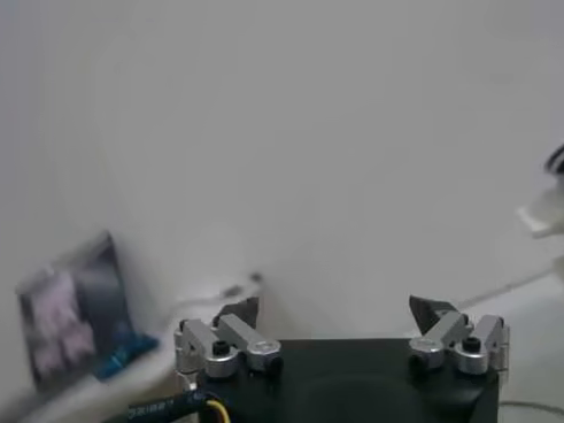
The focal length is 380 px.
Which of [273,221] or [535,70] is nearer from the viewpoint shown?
[535,70]

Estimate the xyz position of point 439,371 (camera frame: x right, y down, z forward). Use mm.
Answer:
(63, 64, 145)

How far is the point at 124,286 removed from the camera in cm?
88.2

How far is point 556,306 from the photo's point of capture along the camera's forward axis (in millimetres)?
488

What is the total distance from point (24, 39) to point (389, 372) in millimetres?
1001

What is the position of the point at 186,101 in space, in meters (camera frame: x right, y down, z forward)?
(-0.184, -0.213, 0.754)

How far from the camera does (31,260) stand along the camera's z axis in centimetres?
96.8

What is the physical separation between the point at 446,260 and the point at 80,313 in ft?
2.62

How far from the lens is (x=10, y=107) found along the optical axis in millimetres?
893

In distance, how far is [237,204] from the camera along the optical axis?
75.3 cm

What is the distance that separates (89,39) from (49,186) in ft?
1.12

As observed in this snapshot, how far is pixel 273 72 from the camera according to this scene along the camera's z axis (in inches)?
26.91

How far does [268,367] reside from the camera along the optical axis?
6.08 inches

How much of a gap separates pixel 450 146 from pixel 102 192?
2.367ft

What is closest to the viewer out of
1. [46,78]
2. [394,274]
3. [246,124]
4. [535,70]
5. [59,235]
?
[535,70]

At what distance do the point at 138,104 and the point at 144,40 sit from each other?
121mm

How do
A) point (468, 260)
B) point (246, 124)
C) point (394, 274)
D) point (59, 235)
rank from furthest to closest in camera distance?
point (59, 235) → point (246, 124) → point (394, 274) → point (468, 260)

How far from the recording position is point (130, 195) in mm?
838

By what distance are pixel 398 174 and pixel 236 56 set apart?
1.194 feet

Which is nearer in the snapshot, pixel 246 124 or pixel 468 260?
pixel 468 260

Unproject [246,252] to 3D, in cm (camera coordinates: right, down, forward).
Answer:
(-6.9, 8.1, 76.3)

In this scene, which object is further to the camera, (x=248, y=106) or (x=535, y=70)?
(x=248, y=106)

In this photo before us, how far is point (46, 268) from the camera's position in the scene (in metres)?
0.95
